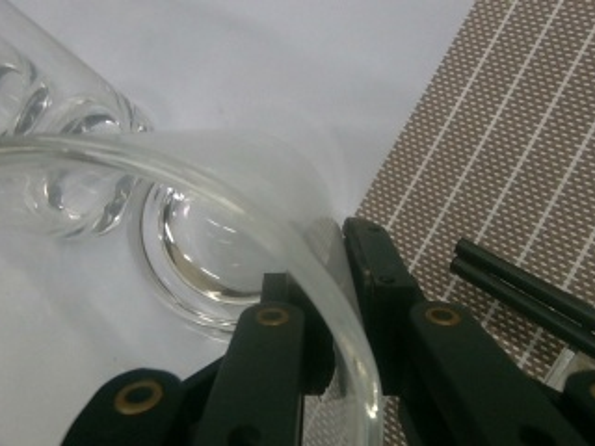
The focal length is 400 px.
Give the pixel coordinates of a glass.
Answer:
[132, 186]

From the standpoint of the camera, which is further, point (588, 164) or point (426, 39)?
point (426, 39)

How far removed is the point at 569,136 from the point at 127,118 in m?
0.17

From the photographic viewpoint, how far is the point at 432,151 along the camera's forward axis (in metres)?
0.13

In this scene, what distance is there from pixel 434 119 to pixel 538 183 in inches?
1.48

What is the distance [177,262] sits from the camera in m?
0.15

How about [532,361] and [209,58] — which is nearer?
[532,361]

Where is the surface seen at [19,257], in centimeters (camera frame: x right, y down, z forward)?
(-13.1, 1.6, 18.7)

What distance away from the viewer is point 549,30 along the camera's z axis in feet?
0.43

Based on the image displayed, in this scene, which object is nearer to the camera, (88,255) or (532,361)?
(532,361)

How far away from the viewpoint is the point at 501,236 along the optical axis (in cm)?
12.0

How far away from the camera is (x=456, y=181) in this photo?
0.13 metres

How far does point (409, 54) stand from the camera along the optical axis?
144 mm

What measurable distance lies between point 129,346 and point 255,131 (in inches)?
3.84

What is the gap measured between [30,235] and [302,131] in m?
0.14

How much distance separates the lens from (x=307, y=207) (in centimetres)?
13.0

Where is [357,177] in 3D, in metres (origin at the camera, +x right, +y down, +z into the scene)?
(0.021, -0.016, 0.140)

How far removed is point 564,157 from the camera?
0.12 m
